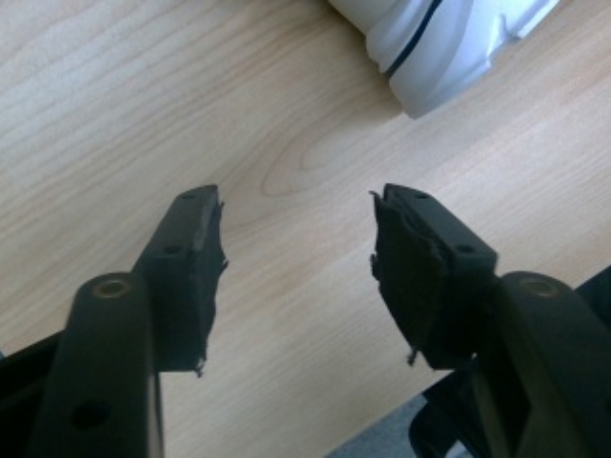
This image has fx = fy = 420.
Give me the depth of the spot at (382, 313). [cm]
around 20.6 centimetres
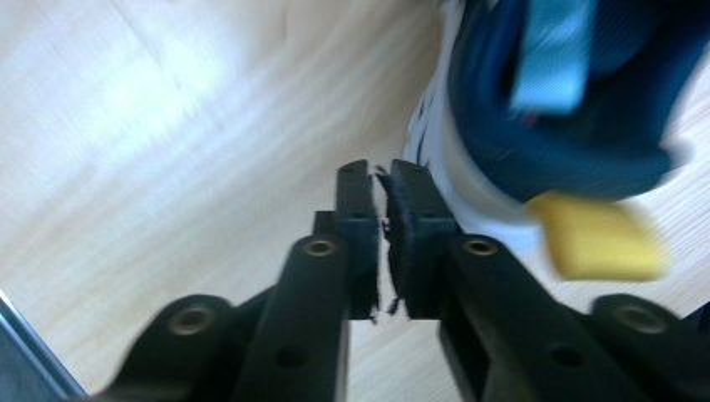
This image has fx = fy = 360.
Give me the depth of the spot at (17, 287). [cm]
around 20.6 centimetres
